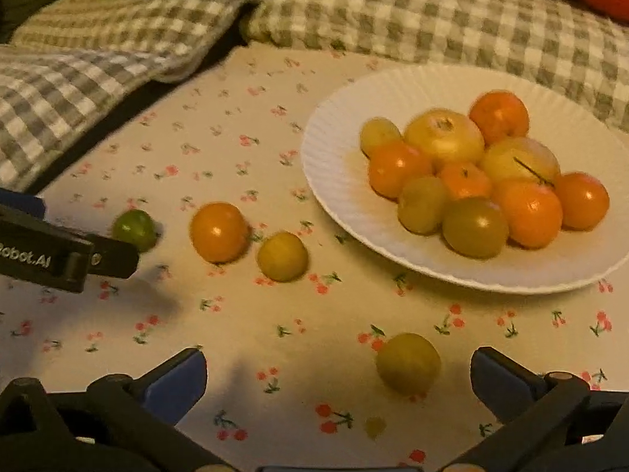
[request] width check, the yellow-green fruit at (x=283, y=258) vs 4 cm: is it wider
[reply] No.
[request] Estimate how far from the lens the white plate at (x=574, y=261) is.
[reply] Along the camera's viewing axis, the white plate at (x=574, y=261) is 18 cm out.
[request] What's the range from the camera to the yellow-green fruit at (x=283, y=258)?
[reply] Looking through the camera, the yellow-green fruit at (x=283, y=258) is about 21 cm away.
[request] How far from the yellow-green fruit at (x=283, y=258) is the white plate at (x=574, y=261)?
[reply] Taking depth into account, the white plate at (x=574, y=261) and the yellow-green fruit at (x=283, y=258) are 15 cm apart.
